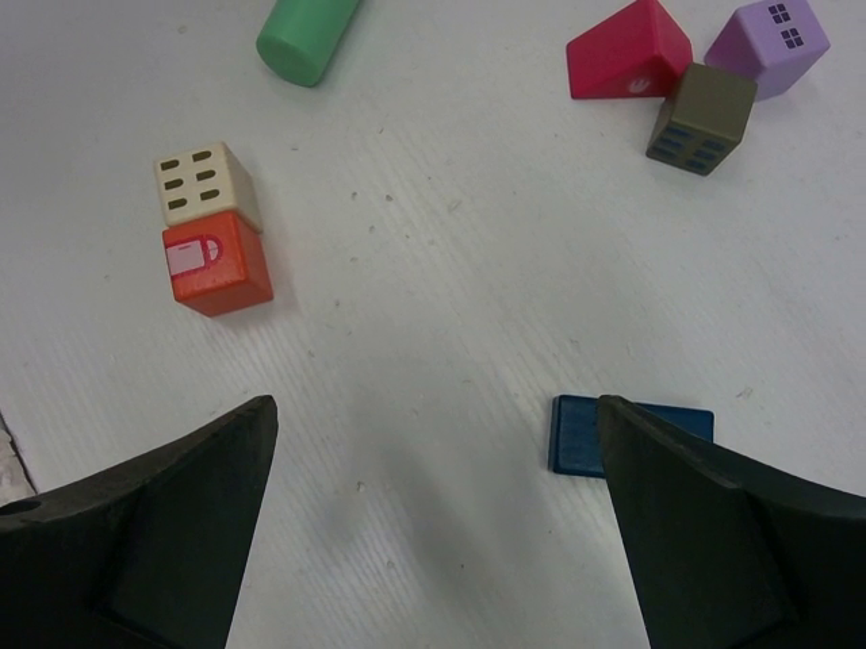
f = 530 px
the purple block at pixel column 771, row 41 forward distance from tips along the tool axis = 14.4 centimeters.
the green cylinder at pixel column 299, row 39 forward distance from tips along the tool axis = 15.3 centimeters.
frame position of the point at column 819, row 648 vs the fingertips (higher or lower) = Lower.
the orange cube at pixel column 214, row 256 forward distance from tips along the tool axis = 6.7 centimeters.
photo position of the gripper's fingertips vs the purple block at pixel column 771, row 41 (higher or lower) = Lower.
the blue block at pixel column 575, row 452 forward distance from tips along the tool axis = 1.0 centimeters.
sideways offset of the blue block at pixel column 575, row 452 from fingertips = 5.0 centimeters right.
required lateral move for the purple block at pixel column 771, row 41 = Right.
